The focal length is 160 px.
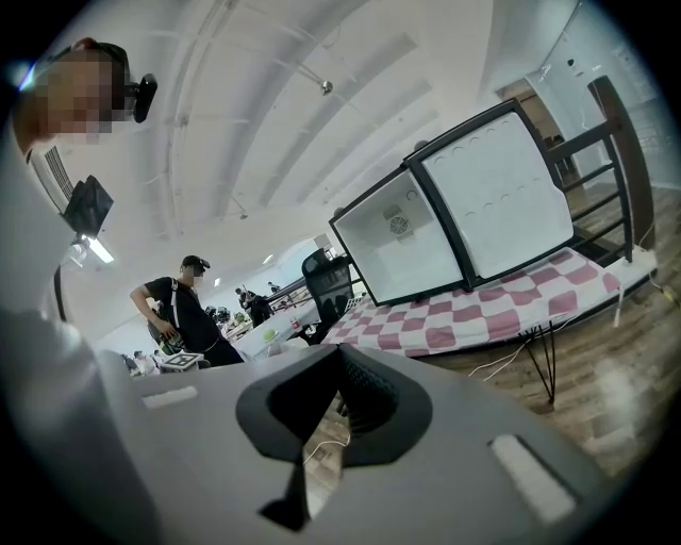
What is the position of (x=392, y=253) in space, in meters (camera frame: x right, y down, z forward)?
(0.278, -0.085, 0.862)

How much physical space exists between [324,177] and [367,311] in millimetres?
4992

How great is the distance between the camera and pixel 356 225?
84.4 centimetres

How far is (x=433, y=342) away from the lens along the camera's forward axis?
0.437 metres

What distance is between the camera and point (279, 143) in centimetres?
276.5

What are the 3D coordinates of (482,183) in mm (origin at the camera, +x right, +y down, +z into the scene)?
(410, -250, 346)

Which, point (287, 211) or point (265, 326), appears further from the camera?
point (287, 211)

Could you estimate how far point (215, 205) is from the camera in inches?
131.50

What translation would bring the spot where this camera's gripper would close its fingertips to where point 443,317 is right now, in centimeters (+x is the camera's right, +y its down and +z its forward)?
(34.1, 10.7, 36.0)

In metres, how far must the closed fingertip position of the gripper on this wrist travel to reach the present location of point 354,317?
0.806

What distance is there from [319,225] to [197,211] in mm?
3829

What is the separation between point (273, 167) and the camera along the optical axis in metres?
3.363

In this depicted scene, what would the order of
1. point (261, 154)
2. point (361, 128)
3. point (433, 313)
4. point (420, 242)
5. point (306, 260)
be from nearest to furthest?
point (433, 313), point (420, 242), point (306, 260), point (261, 154), point (361, 128)

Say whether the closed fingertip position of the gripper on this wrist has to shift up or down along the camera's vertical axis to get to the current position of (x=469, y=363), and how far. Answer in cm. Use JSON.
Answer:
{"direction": "down", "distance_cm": 62.8}

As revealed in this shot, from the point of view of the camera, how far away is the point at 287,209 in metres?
5.073

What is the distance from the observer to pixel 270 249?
4573 mm

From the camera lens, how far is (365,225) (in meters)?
0.882

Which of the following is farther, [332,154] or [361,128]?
[332,154]

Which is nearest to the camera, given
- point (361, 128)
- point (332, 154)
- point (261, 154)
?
point (261, 154)

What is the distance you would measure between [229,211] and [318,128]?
3119 millimetres

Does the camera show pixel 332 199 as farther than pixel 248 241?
Yes

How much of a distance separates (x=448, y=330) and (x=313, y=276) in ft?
3.999

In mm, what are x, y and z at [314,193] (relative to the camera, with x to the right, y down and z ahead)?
(-939, -2627, 5208)

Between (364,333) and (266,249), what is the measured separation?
15.006 feet

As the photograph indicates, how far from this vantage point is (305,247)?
5593mm

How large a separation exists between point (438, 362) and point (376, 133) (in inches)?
198.11

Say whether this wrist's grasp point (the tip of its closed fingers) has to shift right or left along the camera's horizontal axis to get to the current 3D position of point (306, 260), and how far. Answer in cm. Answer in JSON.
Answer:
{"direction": "left", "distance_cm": 31.3}
